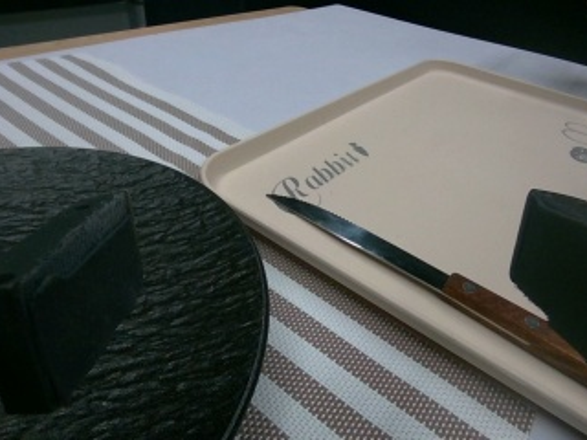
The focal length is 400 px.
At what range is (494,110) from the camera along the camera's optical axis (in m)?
0.39

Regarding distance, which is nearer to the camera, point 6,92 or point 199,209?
point 199,209

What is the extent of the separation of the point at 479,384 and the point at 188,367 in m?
0.11

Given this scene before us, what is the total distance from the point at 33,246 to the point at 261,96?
0.32m

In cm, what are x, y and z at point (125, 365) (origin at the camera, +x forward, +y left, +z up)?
(13.7, 5.8, -5.0)

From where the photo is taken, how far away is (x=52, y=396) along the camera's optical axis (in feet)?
0.19

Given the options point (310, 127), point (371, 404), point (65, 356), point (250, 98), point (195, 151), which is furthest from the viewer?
point (250, 98)

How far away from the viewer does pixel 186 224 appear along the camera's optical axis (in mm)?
184

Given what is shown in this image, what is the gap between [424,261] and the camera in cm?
20.3

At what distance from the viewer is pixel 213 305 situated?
152 mm

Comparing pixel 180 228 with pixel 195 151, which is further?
pixel 195 151

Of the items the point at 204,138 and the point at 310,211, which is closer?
the point at 310,211

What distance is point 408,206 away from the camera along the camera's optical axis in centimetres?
24.2

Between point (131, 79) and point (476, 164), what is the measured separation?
0.30m

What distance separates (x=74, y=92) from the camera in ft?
1.07

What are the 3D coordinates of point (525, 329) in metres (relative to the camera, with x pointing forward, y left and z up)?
(0.166, -0.098, -0.046)

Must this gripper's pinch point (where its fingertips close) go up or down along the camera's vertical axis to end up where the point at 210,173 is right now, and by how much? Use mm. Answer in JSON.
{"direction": "up", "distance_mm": 29}

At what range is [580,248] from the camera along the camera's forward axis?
0.07 metres

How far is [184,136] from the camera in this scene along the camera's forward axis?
0.941 ft

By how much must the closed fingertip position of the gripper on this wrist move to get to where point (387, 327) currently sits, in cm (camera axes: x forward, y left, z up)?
(6.0, -3.0, -4.4)

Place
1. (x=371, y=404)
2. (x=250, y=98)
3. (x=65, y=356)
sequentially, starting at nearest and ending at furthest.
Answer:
1. (x=65, y=356)
2. (x=371, y=404)
3. (x=250, y=98)

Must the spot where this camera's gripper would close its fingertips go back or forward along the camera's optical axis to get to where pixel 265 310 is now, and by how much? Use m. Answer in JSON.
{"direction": "forward", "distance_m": 0.031}

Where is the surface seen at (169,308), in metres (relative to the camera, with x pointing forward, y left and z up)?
(0.154, 0.048, -0.034)

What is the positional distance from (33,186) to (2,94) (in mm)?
164

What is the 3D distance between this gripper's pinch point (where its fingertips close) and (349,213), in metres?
0.12

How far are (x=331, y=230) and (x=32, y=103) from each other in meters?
0.25

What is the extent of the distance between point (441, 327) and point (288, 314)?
63mm
